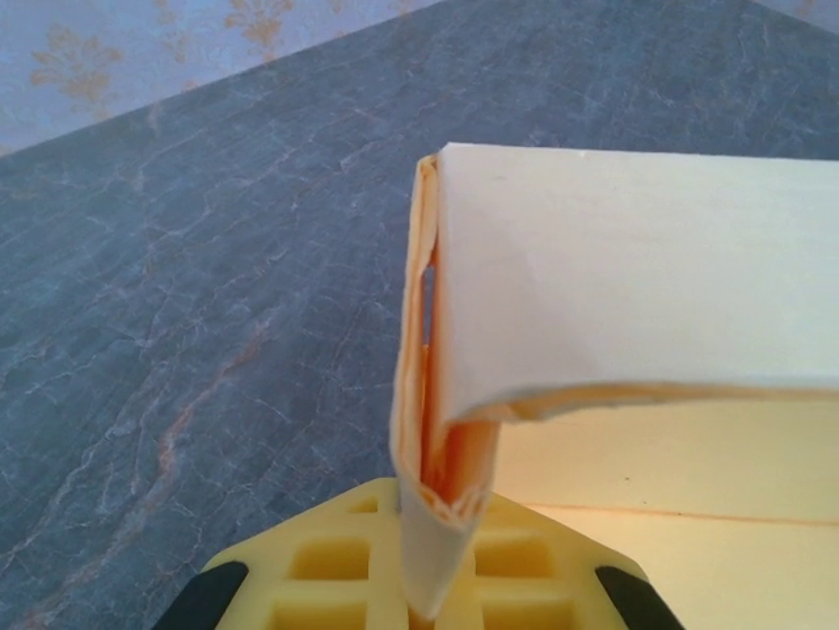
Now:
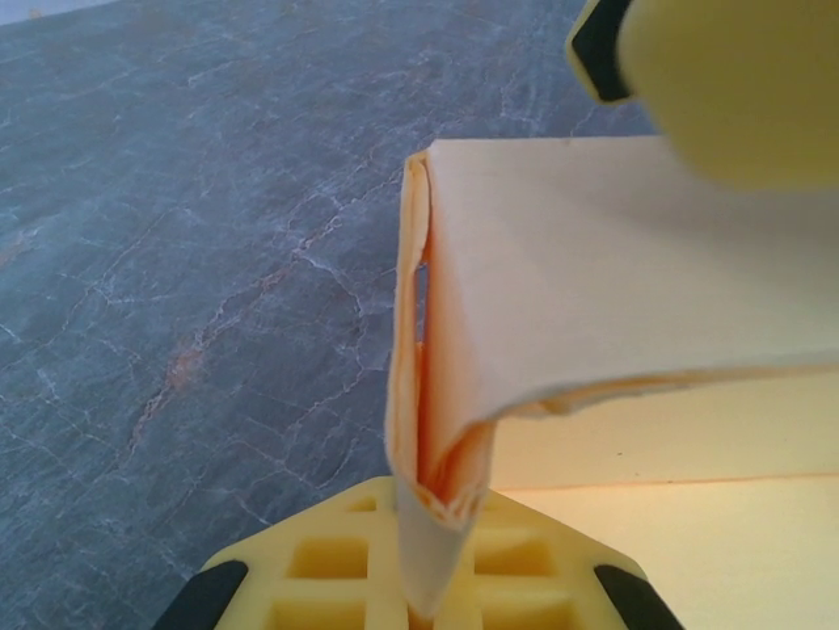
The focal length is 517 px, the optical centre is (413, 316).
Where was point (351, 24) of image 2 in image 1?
[464, 97]
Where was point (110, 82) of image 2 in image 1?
[276, 165]
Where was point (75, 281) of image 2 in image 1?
[312, 370]
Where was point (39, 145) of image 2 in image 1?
[241, 234]
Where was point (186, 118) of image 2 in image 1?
[351, 207]
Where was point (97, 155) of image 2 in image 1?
[290, 246]
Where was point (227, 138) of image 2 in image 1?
[390, 229]
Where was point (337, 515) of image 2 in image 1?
on the gripper
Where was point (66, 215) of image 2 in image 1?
[285, 307]
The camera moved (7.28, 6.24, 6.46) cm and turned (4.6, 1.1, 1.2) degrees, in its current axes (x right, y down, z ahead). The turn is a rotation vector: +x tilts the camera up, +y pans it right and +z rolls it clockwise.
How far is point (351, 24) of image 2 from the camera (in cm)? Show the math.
Same point in image 1: (464, 97)
Lens distortion: small
Corrected for the turn = (464, 97) rotated by (-4.6, -1.1, -1.2) degrees = (449, 144)
Shift in y = 144 - 24 = 120 px
Pixels from centre = 144 - 316 = -172 px
Depth = (focal length * move down - pixels from centre * move ahead) / shift = (517 * 6.24 - (-172) * 6.46) / 120 = (3226.08 - (-1111.12)) / 120 = 4337.2 / 120 = 36.1 cm
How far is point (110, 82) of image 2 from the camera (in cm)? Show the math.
Same point in image 1: (276, 165)
Lens distortion: small
Corrected for the turn = (276, 165) rotated by (-4.6, -1.1, -1.2) degrees = (265, 211)
Shift in x = 265 - 110 = 155 px
Pixels from centre = 265 - 413 = -148 px
Depth = (focal length * move right - pixels from centre * move ahead) / shift = (517 * 7.28 - (-148) * 6.46) / 155 = (3763.76 - (-956.08)) / 155 = 4719.84 / 155 = 30.5 cm
